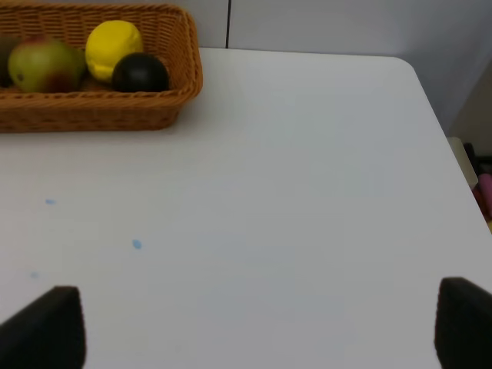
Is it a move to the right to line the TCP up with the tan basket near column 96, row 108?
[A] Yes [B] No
[B] No

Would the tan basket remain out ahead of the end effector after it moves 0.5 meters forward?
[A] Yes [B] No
[B] No

